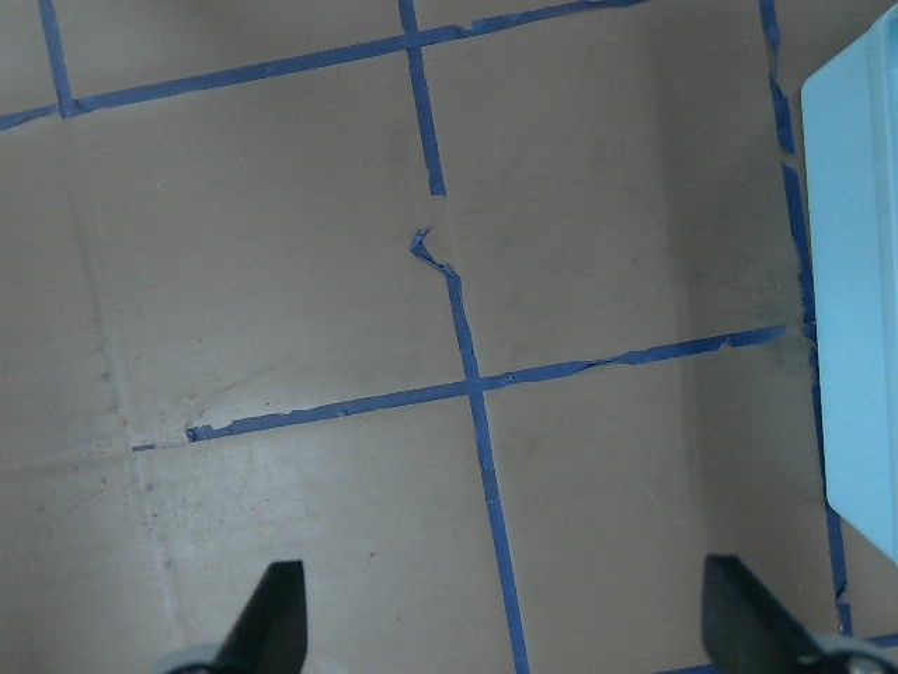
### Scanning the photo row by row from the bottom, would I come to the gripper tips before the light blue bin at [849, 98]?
Yes.

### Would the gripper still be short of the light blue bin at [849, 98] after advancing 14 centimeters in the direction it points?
Yes

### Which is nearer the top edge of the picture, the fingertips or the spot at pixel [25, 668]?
The fingertips are closer to the top edge than the spot at pixel [25, 668].

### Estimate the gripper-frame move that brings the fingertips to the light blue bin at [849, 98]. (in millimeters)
You'd move 225 millimeters to the right, 179 millimeters up and 242 millimeters forward.

